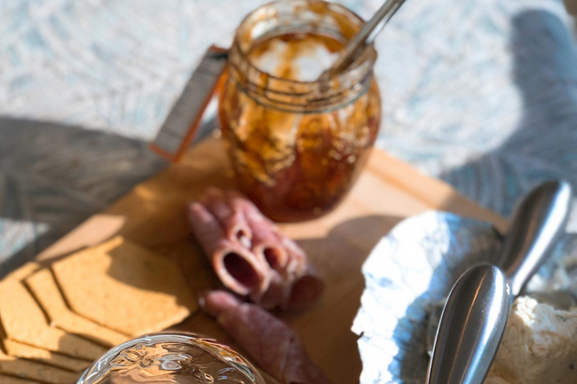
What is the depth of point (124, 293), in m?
0.703
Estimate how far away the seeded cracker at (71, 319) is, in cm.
68.8
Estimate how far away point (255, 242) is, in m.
0.703
